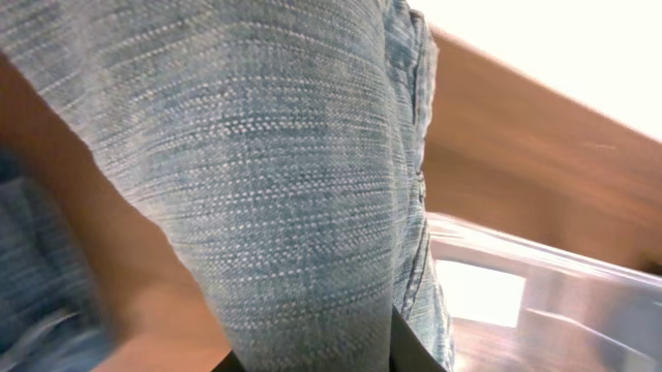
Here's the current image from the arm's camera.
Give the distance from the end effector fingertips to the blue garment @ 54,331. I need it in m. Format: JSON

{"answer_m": 0.330}

